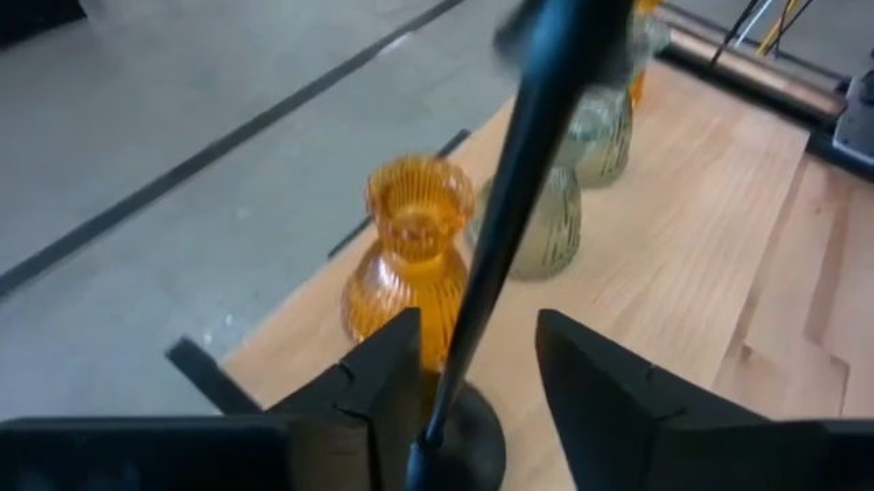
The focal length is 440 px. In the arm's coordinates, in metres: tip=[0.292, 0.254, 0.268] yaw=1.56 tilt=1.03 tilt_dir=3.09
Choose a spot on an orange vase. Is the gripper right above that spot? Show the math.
Orange vase: at (407, 259)
Where the gripper would land: (447, 452)
Error right in the image ~ -0.021 m
Error up in the image ~ 0.057 m
Image right, in the arm's axes = (cos(yaw), sin(yaw)) = (cos(1.56), sin(1.56)) = (0.011, 1.000)
Image up, in the arm's axes = (-sin(yaw), cos(yaw)) = (-1.000, 0.011)
Move = error right * image right + error up * image up = -0.021 * (0.011, 1.000) + 0.057 * (-1.000, 0.011) = (-0.057, -0.020) m
Target = tip + move = (0.292, 0.254) + (-0.057, -0.020) = (0.235, 0.234) m
Distance to move = sqrt((-0.057)**2 + (-0.020)**2) = 0.060 m
Lined up (within 0.02 m)? 0.060 >= 0.02, so no
